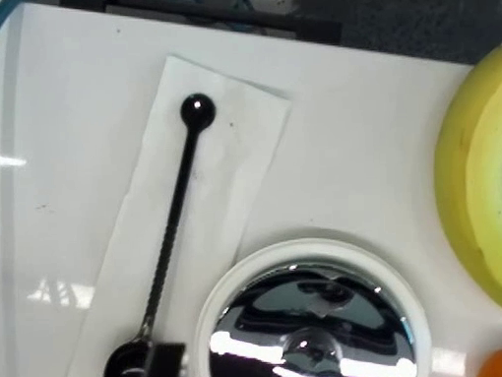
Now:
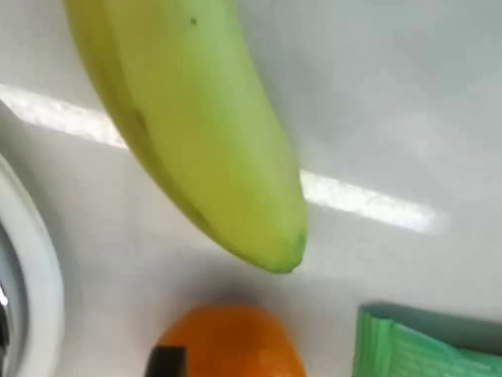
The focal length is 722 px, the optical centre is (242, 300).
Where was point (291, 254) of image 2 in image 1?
out of view
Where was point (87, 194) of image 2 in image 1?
[437, 300]
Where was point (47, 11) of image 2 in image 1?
[423, 221]
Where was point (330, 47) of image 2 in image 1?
out of view
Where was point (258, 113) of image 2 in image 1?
out of view
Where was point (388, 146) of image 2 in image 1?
out of view
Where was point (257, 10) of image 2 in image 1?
out of view
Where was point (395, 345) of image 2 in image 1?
out of view
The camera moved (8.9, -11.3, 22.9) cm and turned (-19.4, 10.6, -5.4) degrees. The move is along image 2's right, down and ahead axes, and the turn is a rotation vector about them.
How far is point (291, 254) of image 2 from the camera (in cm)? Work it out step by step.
Same point in image 1: out of view, so can't triangulate
Estimated depth: about 19.4 cm
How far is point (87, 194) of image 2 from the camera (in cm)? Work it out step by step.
Same point in image 1: (437, 300)
Lens distortion: small
Corrected for the turn = (437, 300) rotated by (19.4, -10.6, 5.4) degrees = (316, 63)
Disparity in x = 316 - 87 = 229 px
Pixels from centre = 316 - 242 = 74 px
Depth = (focal length * move right - pixels from centre * move ahead) / disparity = (722 * 8.9 - 74 * 22.9) / 229 = (6425.8 - 1694.6) / 229 = 4731.2 / 229 = 20.7 cm
